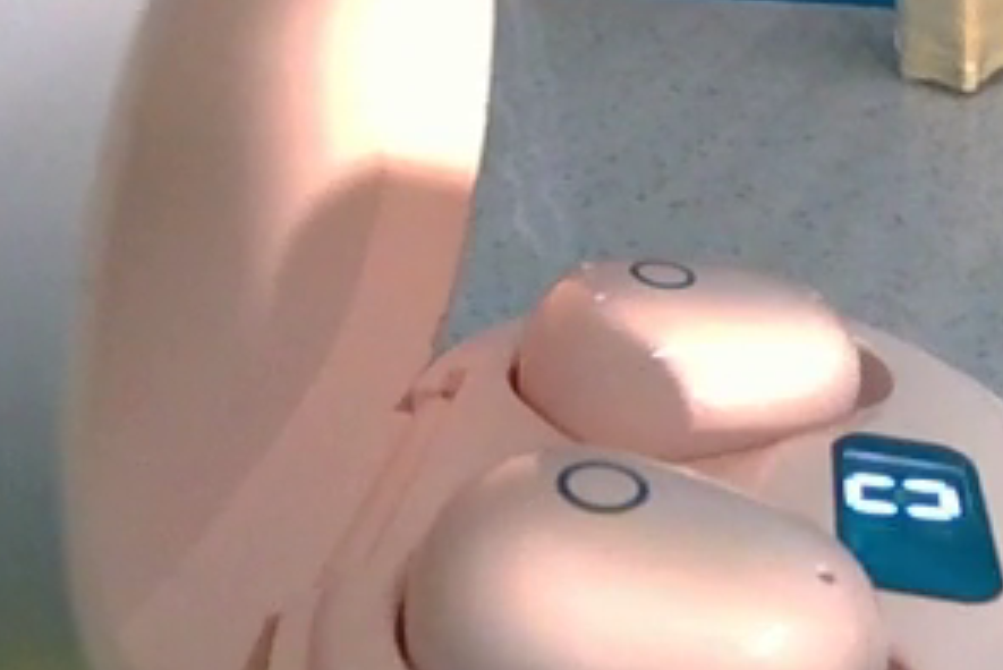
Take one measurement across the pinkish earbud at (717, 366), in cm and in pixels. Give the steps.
True span: about 2.1 cm
Edges: (523, 340), (859, 386)
Apparent span = sqrt((859 - 523)^2 + (386 - 340)^2) = 339 px
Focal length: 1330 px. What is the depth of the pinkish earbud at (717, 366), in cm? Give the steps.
Depth = focal length * true span / apparent span = 1330 * 2.1 / 339 = 8.2 cm
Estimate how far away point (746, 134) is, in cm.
56.2
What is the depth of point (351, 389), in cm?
8.1
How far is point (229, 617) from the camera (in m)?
0.061
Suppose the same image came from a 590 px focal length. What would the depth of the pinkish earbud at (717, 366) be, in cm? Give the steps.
Depth = focal length * true span / apparent span = 590 * 2.1 / 339 = 3.7 cm
